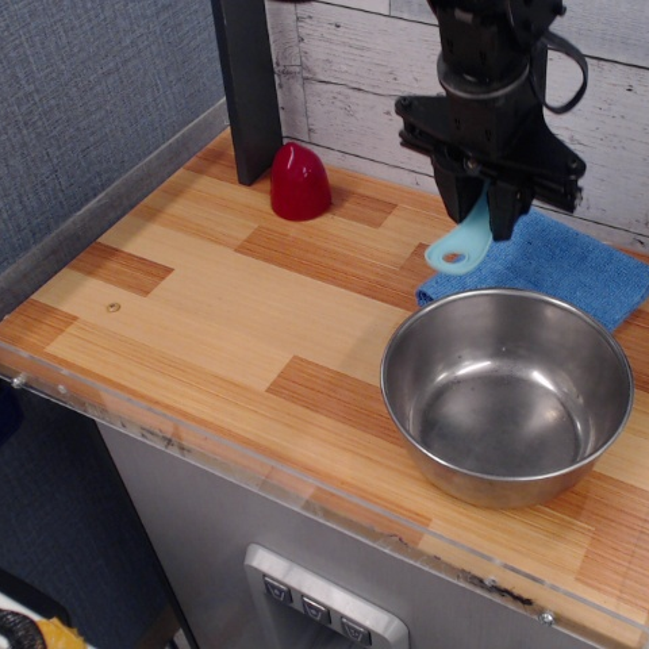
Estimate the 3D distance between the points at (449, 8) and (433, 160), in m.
0.097
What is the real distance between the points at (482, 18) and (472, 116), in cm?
5.8
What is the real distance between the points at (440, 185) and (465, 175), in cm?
1.6
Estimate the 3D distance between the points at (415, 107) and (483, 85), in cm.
6.7
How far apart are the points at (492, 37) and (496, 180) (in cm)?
8.9
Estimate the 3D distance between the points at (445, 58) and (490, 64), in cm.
2.3
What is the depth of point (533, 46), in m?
0.346
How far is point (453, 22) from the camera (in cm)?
33.6
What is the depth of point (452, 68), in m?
0.359
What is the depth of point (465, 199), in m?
0.449
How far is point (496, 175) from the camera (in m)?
0.413
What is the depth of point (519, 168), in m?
0.400
